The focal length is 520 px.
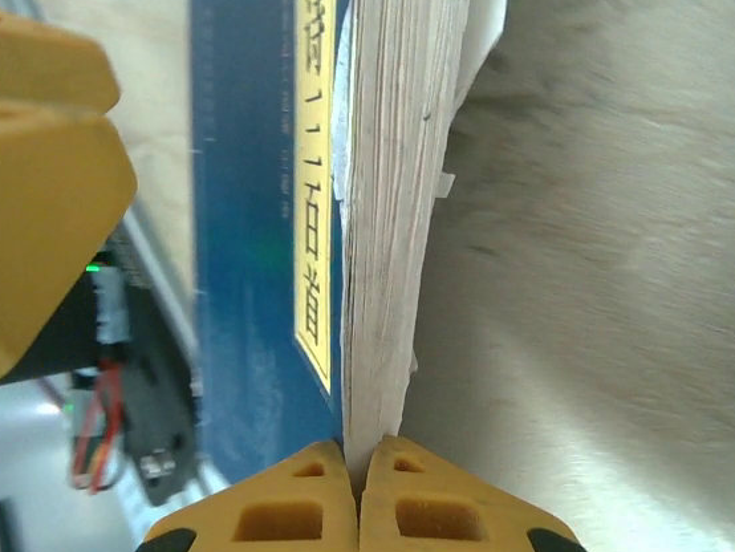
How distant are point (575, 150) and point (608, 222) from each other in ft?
0.051

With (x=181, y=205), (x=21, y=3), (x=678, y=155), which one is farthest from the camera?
(x=21, y=3)

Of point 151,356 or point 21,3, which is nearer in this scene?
point 151,356

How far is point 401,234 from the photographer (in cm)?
8.0

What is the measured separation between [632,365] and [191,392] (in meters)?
0.179

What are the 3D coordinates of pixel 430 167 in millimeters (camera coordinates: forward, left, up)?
(79, -10, 16)

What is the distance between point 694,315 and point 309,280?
69mm

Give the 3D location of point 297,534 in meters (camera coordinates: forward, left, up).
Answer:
(0.073, 0.010, -0.037)

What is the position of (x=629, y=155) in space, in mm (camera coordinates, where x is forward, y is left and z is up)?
(95, -48, 22)

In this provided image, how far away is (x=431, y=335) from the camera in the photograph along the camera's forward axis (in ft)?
0.427

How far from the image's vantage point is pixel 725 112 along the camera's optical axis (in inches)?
3.33

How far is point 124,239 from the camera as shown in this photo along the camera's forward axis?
0.259 m

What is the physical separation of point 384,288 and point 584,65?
60 mm

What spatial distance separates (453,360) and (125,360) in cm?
20.1

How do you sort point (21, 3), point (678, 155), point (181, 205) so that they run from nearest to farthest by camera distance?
point (678, 155) → point (181, 205) → point (21, 3)

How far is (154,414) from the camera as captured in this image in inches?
9.69

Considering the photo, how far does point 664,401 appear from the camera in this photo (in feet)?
0.313

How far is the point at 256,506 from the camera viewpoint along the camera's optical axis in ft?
0.231

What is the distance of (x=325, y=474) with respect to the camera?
0.080 m

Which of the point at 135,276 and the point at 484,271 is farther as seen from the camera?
the point at 135,276

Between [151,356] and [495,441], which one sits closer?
[495,441]

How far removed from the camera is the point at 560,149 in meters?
0.104

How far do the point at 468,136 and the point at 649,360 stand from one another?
60 mm
